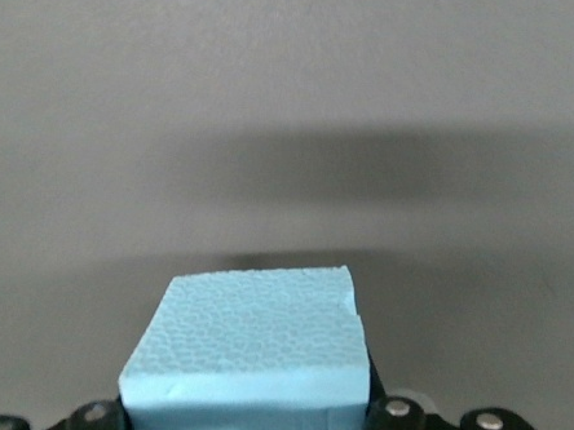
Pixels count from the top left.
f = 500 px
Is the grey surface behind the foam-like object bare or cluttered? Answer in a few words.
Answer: Bare, apart from shadows
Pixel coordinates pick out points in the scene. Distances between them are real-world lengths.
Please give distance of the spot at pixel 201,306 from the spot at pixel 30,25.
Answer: 5.1 inches.
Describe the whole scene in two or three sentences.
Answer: A light blue block with a dimpled, foam-like top sits at the bottom of the view, with black parts and round silver fasteners on either side of it. Behind it is a plain grey surface with soft, dark shadows across it.
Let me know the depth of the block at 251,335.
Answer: 5.1 inches.
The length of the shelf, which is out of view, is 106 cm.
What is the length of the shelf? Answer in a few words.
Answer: 106 cm
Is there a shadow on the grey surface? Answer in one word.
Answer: Yes
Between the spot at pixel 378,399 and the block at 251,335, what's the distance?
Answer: 1.4 inches.
